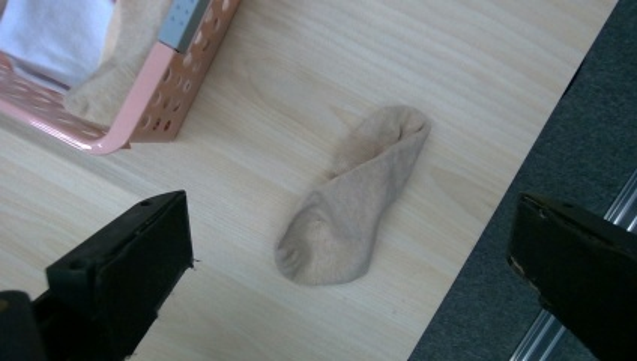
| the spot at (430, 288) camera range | 24.8 cm |
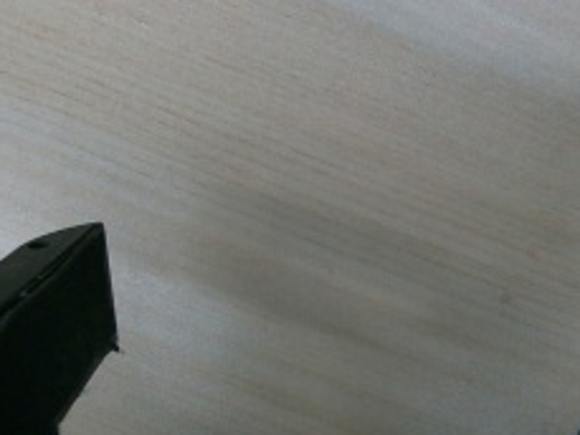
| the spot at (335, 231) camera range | 12.0 cm |
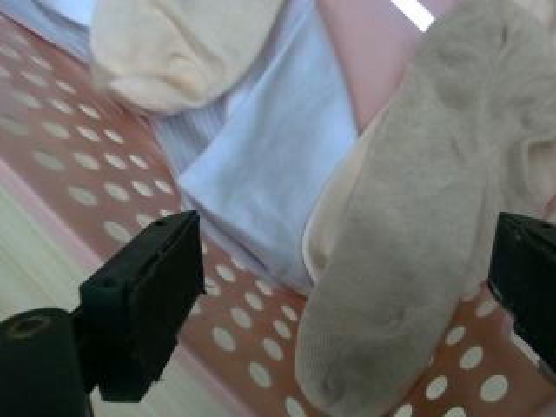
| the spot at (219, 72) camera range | 14.4 cm |
